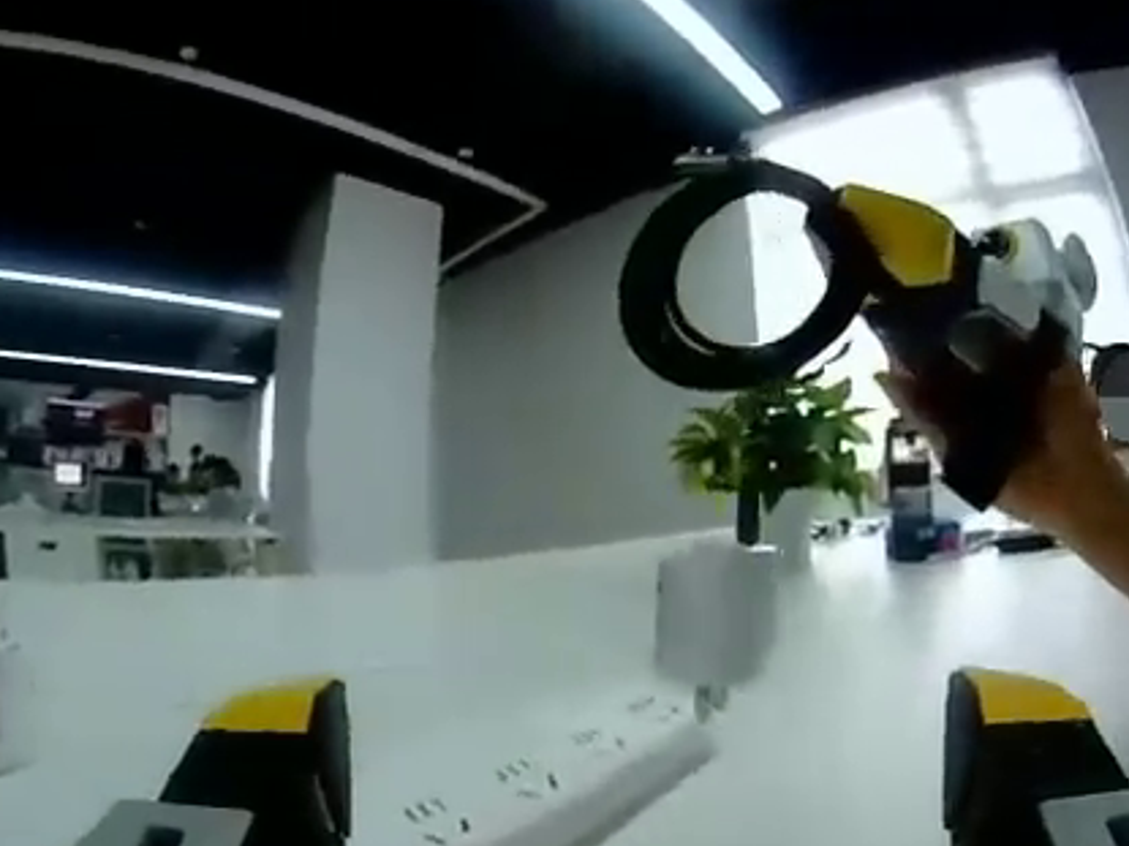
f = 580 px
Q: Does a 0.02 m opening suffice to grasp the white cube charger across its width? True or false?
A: False.
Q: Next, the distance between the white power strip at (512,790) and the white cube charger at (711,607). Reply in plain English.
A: The segment joining the white power strip and the white cube charger has a length of 0.108 m.
